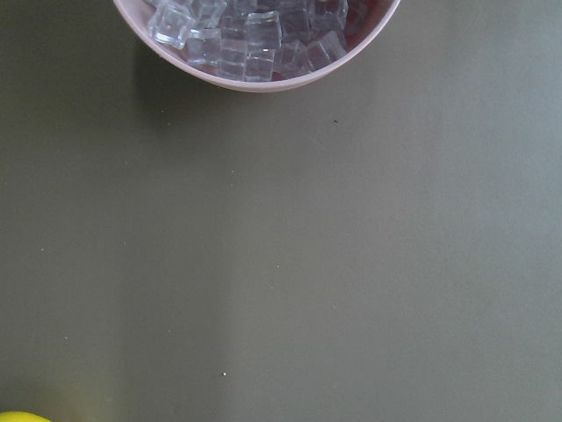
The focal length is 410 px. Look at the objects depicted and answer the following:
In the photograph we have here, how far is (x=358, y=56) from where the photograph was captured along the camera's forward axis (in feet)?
1.139

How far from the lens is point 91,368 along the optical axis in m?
0.345

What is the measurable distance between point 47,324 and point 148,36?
25.2 cm

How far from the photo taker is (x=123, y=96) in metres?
0.343

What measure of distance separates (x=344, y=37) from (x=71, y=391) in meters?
0.359

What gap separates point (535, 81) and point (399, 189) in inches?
5.92

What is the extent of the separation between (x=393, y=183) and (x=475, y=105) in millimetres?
97

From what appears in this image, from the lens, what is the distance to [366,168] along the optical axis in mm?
348

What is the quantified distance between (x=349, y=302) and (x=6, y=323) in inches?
11.49

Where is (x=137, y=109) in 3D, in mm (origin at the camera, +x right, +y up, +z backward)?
(-122, 85, -344)

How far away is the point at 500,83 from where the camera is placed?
349 mm

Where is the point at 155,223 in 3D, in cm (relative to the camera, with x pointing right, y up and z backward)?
(-10.7, -1.2, -34.5)

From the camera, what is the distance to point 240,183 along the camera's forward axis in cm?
34.6

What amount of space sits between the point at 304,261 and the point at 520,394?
221mm

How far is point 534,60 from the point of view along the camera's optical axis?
35.0cm

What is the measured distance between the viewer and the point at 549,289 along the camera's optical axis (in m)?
0.351

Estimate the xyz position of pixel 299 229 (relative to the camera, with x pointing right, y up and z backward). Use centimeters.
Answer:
(1.5, -1.7, -34.7)

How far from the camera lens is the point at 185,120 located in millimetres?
345
